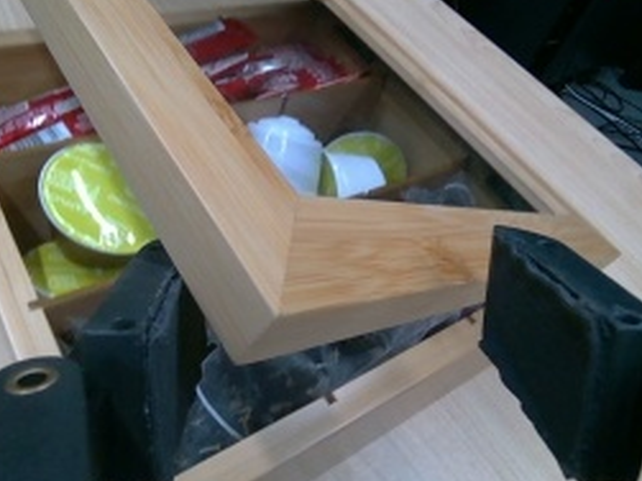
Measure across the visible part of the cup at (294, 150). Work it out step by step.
Physical size ≈ 3.7 cm
Endpoints: (271, 119), (318, 182)
Size in the image = √((318 − 271)² + (182 − 119)²) = 79 px
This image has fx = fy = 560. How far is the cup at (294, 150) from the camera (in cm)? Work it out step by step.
Distance = focal length × physical size ÷ size in the image = 560 × 3.7 ÷ 79 = 26.2 cm
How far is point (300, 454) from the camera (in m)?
0.167
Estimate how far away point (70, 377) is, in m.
0.064
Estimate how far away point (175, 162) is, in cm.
8.9
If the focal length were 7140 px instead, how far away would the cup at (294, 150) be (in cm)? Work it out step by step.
Distance = focal length × physical size ÷ size in the image = 7140 × 3.7 ÷ 79 = 334.4 cm
